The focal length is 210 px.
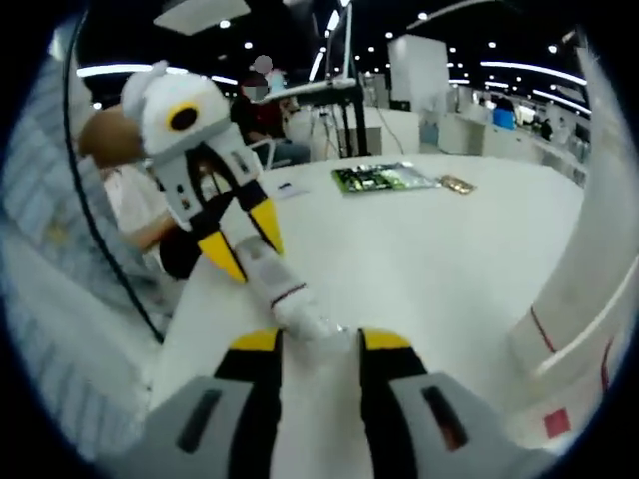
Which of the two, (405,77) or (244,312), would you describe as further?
(405,77)

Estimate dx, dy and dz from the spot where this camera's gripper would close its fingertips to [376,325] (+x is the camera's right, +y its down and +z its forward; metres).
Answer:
(0.026, 0.004, 0.000)

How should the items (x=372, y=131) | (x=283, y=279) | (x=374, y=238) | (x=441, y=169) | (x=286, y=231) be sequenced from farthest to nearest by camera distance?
(x=372, y=131), (x=441, y=169), (x=286, y=231), (x=374, y=238), (x=283, y=279)

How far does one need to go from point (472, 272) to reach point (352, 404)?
0.143 m

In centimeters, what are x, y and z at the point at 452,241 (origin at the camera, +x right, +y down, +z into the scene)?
(13.3, 0.5, 18.2)

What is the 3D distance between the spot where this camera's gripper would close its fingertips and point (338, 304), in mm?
20

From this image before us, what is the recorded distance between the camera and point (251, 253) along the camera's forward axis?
159mm

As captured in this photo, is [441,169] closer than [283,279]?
No

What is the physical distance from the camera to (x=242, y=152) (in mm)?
162

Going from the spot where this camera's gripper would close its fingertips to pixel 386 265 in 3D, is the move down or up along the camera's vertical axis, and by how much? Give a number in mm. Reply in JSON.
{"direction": "up", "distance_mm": 31}

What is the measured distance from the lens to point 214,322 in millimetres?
141

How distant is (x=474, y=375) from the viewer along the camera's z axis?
81 mm

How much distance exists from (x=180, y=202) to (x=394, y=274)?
7.34 inches

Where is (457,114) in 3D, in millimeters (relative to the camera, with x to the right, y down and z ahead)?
(2178, -1964, 2383)

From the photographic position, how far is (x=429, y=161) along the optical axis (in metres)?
0.390

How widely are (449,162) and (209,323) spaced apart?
1.676ft

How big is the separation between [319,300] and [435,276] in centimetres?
9.6

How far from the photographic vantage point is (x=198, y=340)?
0.127m

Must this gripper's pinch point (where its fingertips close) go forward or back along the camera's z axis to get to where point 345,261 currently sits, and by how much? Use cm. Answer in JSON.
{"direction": "forward", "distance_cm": 5.4}

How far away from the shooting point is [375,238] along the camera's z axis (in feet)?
0.668

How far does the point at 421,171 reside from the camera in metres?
0.344

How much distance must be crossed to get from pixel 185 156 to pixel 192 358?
0.542 ft

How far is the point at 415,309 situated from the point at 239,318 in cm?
13.1

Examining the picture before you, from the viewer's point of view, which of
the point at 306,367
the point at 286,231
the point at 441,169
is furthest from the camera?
the point at 441,169

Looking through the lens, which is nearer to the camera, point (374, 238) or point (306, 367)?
point (306, 367)

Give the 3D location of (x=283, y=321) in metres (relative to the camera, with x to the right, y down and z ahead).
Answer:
(-0.023, 0.052, 0.120)

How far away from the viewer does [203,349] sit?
12.1 centimetres
